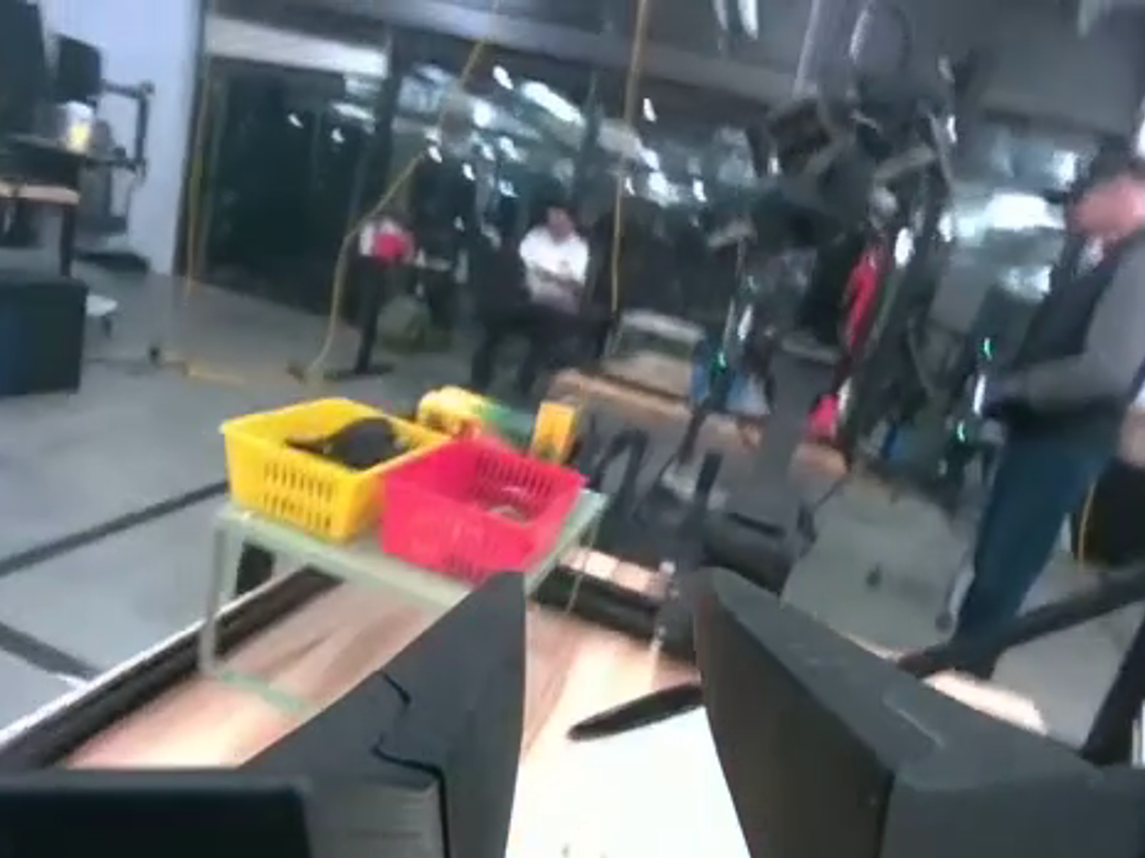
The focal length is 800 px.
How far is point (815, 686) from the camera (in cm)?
7.0
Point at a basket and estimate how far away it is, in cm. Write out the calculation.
Pixel: (297, 489)
Opposite edges: (223, 425), (379, 485)
Apparent span = √((379 - 223)² + (485 - 425)²) = 167 px
Actual span ≈ 11.5 cm
Distance = focal length · actual span / apparent span = 800 · 11.5 / 167 = 55.1 cm
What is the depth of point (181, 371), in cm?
416.6
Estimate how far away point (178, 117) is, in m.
4.50
